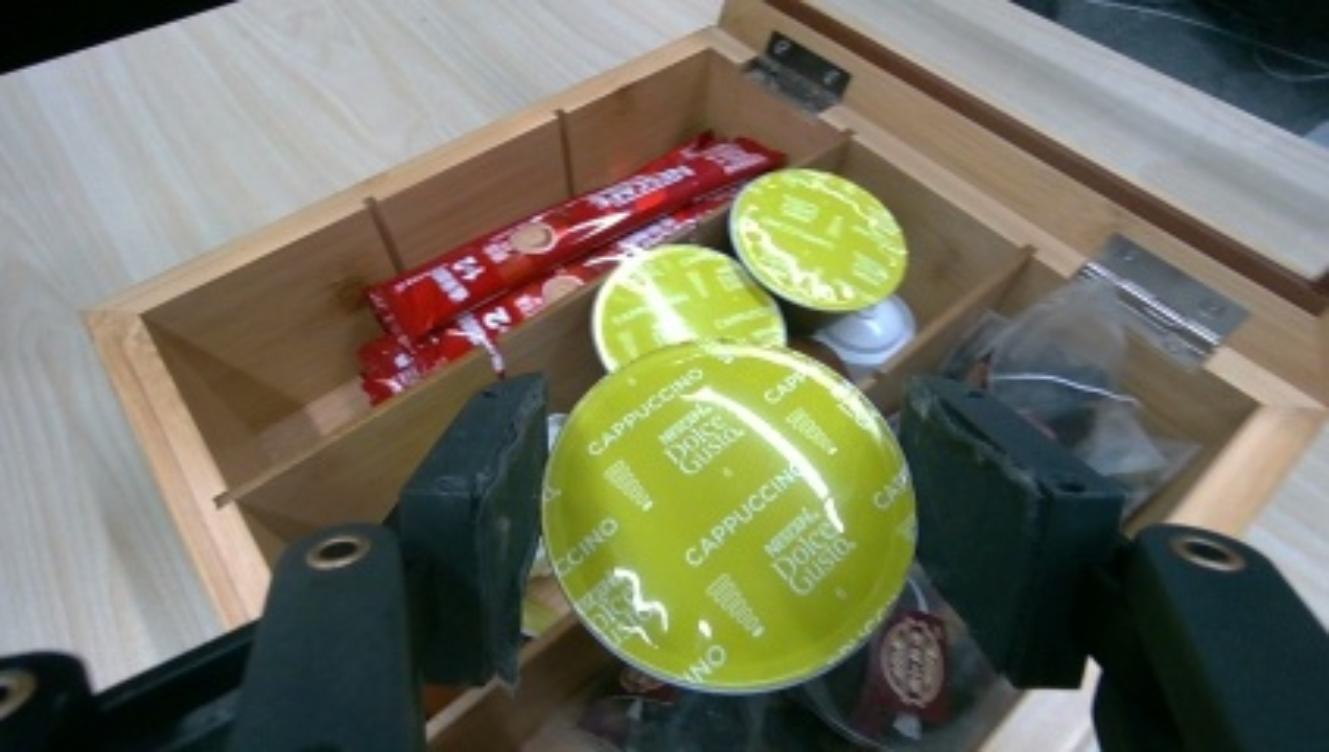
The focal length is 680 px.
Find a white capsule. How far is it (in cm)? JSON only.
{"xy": [869, 333], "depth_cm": 22.1}
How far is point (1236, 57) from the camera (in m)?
1.52
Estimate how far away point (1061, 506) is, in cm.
6.7
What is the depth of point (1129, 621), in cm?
6.4
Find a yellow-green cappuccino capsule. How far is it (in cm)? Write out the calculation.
Location: (728, 518)
Opposite edges: (543, 518), (916, 518)
Span in the image = 916 - 543 = 373 px
Actual span ~ 4.8 cm
Depth = focal length * actual span / span in the image = 680 * 4.8 / 373 = 8.8 cm
